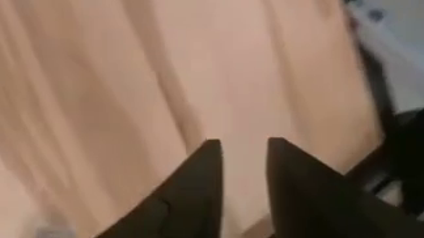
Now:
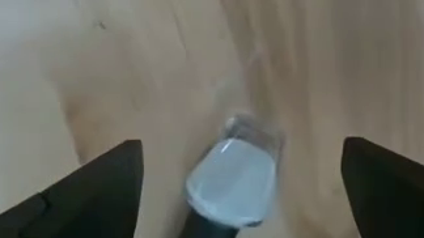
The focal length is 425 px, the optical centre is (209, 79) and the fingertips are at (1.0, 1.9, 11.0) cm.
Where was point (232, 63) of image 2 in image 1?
[27, 198]
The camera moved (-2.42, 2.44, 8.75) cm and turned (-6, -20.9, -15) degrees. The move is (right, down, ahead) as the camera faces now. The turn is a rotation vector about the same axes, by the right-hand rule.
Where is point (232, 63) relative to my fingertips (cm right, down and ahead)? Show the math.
Match in image 1: (27, 198)
Lens distortion: small
Corrected for the turn = (27, 198) rotated by (6, 20.9, 15) degrees = (176, 117)
Parallax in x = 176 - 232 = -56 px
Pixels from centre = 176 - 209 = -33 px
Depth = (focal length * move right - pixels from centre * move ahead) / parallax = (425 * (-2.42) - (-33) * 8.75) / (-56) = (-1028.5 - (-288.75)) / (-56) = -739.75 / (-56) = 13.2 cm
Right of the camera = (x - centre x) * depth / focal length = (232 - 209) * 13.2 / 425 = 0.7 cm
Down from the camera = (y - centre y) * depth / focal length = (63 - 79) * 13.2 / 425 = -0.5 cm
From the fingertips = (right, down, depth) - fingertips = (0.7, -0.5, 13.2) - (1.0, 1.9, 11.0) = (-0.3, -2.4, 2.2) cm
Between the fingers? no
